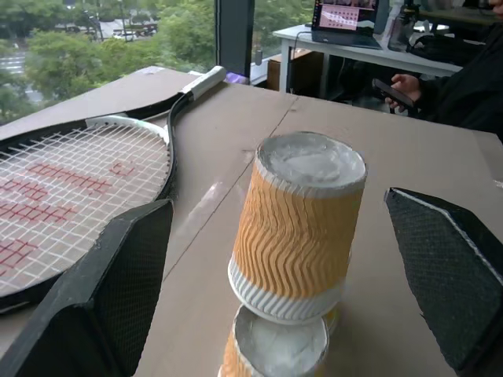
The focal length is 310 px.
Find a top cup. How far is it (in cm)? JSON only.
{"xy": [299, 223], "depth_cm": 14.1}
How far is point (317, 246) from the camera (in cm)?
14.6
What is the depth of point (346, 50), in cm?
114.2
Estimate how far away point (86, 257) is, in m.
0.067
